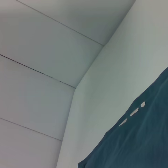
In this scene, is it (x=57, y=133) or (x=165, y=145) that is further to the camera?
(x=57, y=133)

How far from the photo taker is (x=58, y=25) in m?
1.06

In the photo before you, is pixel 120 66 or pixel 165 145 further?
pixel 120 66

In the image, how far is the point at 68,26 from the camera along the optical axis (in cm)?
106.3

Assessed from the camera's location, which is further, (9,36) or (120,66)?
(9,36)

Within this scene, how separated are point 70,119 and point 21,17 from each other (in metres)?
0.57

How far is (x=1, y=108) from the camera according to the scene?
105.1 cm

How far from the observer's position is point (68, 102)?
4.162 feet

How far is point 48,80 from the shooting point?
1294mm

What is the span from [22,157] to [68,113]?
36.2cm

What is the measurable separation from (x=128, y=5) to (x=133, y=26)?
21.5 cm

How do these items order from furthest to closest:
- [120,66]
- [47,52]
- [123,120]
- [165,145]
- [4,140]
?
1. [47,52]
2. [4,140]
3. [120,66]
4. [123,120]
5. [165,145]

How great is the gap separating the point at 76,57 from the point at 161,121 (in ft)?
2.80

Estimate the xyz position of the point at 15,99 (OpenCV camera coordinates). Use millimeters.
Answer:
(-357, 79, 1114)

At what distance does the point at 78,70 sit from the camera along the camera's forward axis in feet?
4.11

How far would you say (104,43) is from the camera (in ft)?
3.66

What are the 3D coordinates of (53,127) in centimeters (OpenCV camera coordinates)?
(-16.3, 23.1, 112.0)

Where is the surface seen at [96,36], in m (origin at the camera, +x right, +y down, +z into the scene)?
(0.066, -0.247, 1.089)

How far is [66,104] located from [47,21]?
18.89 inches

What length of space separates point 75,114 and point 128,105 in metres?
0.55

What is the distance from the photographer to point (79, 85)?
128.8 cm

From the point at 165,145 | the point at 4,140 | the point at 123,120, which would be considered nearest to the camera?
the point at 165,145

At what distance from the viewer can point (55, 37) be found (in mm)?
1115
